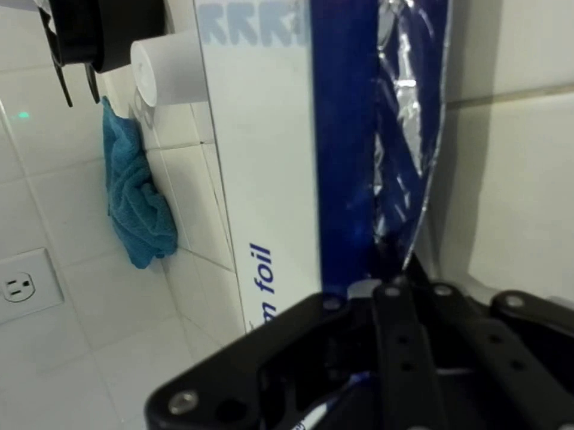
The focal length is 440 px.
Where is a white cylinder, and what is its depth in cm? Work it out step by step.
Pixel: (176, 68)
Endpoints: (161, 36), (174, 104)
Size in the image = sqrt((174 - 161)^2 + (104 - 36)^2) = 69 px
True size: about 3.9 cm
Depth = focal length * true size / size in the image = 440 * 3.9 / 69 = 24.9 cm
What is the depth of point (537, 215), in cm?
14.0
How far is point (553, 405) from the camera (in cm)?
7.5
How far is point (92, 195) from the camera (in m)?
0.55
